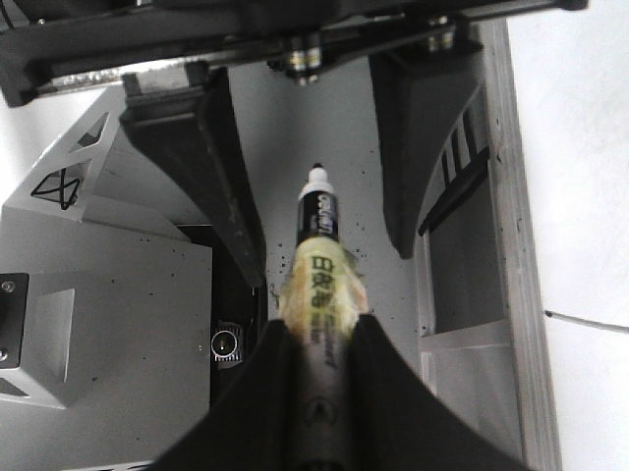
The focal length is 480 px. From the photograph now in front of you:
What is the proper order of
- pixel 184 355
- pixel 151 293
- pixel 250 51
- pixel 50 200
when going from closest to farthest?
pixel 250 51, pixel 50 200, pixel 151 293, pixel 184 355

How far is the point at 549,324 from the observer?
271 mm

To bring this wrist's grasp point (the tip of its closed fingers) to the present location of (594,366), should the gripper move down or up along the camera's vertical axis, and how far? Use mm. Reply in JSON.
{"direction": "down", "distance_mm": 41}

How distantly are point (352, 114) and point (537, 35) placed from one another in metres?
0.954

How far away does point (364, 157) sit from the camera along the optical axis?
121.3 centimetres

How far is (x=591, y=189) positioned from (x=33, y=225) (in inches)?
20.80

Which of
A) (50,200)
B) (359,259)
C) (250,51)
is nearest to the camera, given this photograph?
(250,51)

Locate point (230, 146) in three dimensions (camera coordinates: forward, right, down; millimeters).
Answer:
(143, -26, -23)

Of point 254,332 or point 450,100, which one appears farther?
point 254,332

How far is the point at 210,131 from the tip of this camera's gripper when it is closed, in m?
0.063

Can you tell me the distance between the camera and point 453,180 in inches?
20.38

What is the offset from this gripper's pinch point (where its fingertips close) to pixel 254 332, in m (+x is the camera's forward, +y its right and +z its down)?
(0.867, -0.133, 0.187)

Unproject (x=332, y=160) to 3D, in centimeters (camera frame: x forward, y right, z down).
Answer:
(121.1, 3.6, -16.4)

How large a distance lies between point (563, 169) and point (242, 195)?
0.211 m

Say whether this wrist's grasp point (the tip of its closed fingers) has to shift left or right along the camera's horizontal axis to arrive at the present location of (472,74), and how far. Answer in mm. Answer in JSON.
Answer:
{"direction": "right", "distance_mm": 38}

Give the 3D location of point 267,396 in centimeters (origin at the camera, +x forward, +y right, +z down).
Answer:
(8.0, -0.8, 2.8)

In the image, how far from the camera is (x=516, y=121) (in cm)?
30.7

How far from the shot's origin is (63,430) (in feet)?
1.742

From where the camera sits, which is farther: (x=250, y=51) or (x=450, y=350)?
(x=450, y=350)

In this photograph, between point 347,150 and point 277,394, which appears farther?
point 347,150

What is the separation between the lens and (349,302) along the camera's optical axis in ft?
0.408

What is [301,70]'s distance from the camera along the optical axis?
0.120 metres

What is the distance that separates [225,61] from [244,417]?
9.0cm

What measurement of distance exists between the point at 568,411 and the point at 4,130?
52.1cm

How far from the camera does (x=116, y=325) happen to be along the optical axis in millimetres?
634

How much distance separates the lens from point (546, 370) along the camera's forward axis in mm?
267

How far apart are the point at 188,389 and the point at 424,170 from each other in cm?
74.7
